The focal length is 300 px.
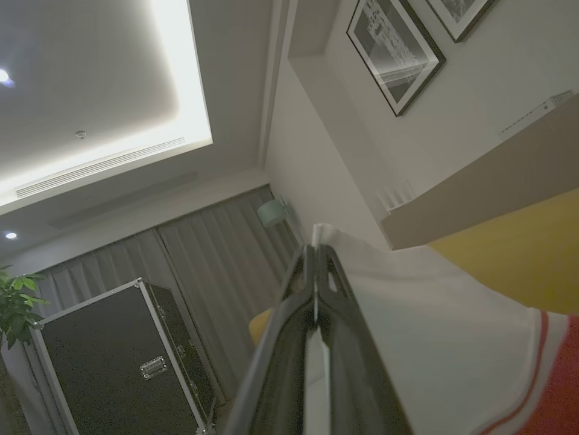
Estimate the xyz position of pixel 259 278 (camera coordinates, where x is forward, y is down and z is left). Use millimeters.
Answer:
(3421, 709, 347)

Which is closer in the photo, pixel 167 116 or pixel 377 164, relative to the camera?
pixel 377 164

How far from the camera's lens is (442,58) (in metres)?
1.261

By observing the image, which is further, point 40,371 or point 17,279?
point 40,371

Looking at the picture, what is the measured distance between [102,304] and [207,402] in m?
1.097

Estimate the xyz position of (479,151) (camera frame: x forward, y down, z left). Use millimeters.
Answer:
(1258, -296, -853)

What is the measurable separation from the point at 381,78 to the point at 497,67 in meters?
0.663

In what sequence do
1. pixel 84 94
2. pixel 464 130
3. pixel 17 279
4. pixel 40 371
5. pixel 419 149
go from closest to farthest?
pixel 464 130, pixel 419 149, pixel 84 94, pixel 17 279, pixel 40 371

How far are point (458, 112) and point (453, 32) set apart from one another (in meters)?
0.322

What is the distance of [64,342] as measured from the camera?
6.490 ft

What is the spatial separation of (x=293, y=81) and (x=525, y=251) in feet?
5.977

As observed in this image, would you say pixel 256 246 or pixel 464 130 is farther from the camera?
pixel 256 246

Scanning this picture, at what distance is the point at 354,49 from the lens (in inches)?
69.93

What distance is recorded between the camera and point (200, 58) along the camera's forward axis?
6.756ft

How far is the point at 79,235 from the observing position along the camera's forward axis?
3.258m

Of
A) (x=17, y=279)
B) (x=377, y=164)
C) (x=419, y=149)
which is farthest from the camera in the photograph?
(x=17, y=279)

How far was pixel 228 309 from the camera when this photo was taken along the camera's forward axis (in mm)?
3265

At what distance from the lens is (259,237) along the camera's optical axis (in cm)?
358.1

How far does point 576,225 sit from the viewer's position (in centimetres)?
52.8

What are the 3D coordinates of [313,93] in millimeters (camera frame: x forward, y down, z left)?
(1959, -815, -163)

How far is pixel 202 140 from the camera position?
292.4 cm

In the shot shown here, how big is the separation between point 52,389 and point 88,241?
1.453 meters

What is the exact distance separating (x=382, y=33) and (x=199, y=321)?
3.021 metres
